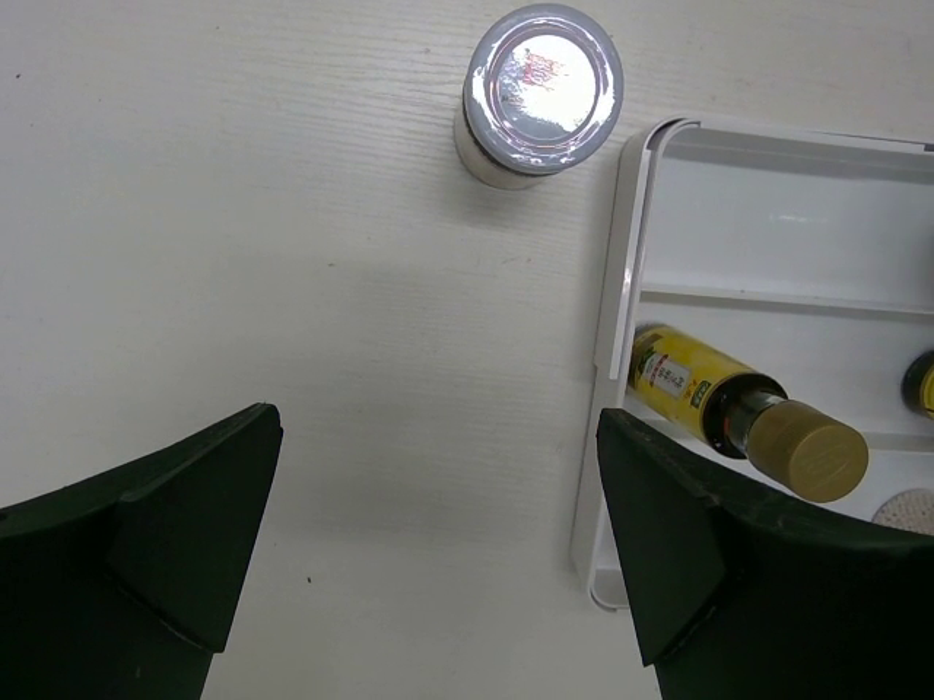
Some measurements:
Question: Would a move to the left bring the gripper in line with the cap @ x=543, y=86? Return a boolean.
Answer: false

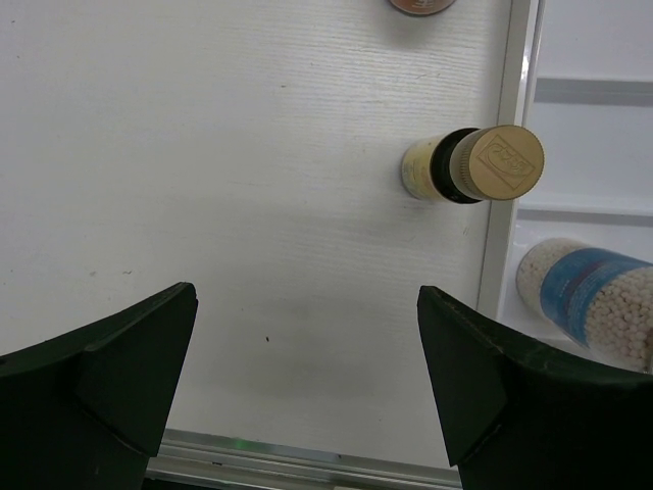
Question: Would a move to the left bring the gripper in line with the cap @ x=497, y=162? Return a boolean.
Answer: false

